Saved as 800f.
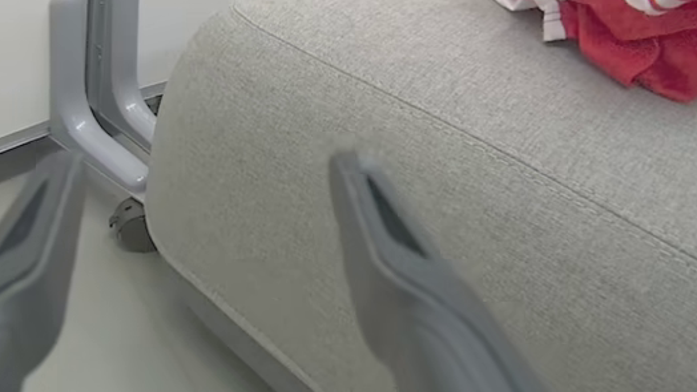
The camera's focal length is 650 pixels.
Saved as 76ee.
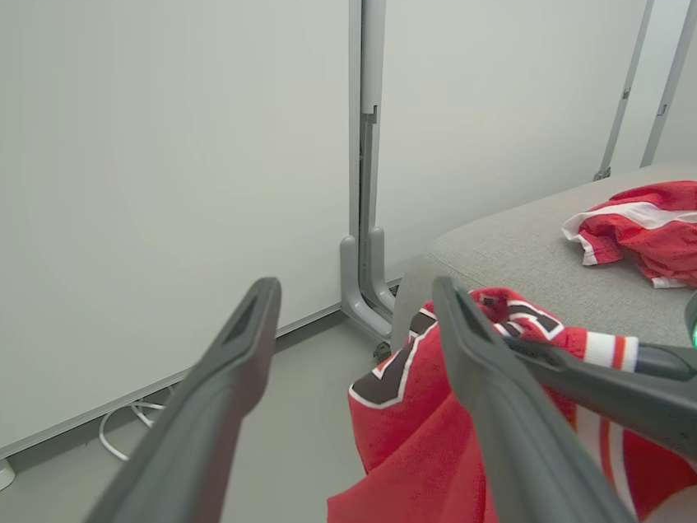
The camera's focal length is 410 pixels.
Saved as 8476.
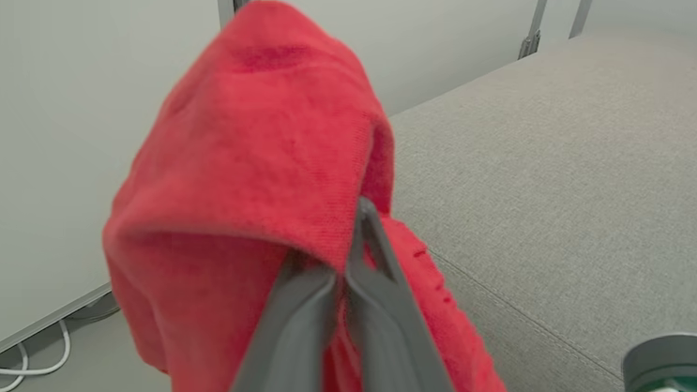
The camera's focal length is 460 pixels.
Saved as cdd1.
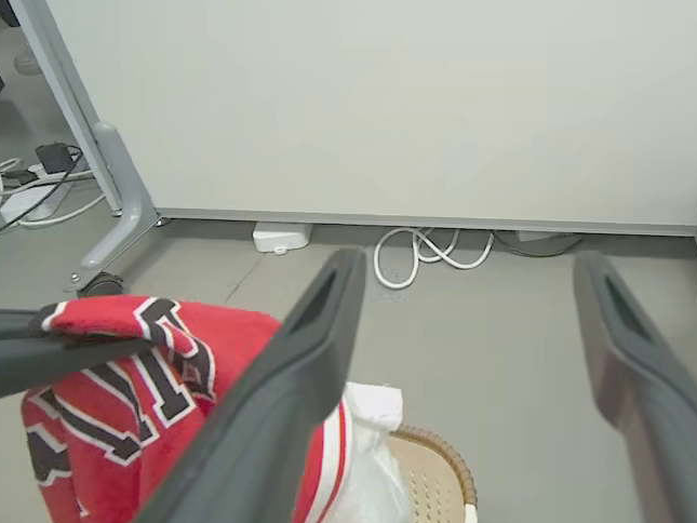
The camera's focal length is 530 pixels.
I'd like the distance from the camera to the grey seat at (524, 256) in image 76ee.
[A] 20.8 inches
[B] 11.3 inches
A
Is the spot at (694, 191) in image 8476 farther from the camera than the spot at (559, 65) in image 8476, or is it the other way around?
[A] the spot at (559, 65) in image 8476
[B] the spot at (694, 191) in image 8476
A
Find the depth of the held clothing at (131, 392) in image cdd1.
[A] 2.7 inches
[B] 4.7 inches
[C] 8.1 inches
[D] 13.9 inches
C
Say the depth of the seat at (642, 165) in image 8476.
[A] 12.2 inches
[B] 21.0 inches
B
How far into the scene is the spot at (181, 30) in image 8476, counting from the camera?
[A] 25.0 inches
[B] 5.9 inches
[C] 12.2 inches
A
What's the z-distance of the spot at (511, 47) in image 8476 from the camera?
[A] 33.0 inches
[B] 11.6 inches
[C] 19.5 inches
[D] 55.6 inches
D
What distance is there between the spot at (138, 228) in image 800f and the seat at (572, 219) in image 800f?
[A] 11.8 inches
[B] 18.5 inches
B
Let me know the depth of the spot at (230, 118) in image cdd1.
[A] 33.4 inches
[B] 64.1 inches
A
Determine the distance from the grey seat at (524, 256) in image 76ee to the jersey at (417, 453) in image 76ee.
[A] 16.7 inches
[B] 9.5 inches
A
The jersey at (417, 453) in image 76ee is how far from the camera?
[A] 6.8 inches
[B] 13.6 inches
A
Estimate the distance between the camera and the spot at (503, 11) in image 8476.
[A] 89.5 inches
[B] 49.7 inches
B
